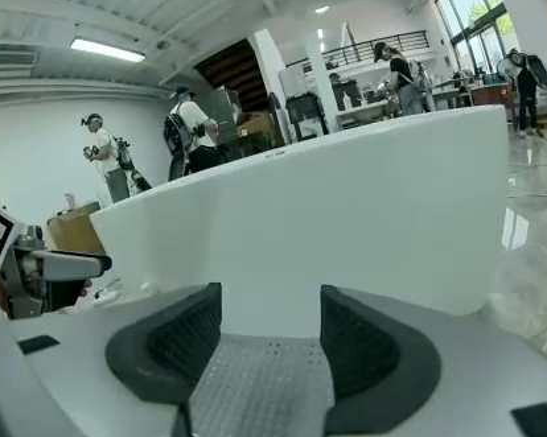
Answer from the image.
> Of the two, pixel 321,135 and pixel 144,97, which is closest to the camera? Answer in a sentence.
Pretty sure it's pixel 321,135.
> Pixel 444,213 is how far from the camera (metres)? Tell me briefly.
Maybe 0.35 metres.
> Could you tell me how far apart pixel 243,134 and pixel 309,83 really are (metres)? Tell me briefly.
Approximately 2.03 metres.
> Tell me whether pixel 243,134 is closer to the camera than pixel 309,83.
yep
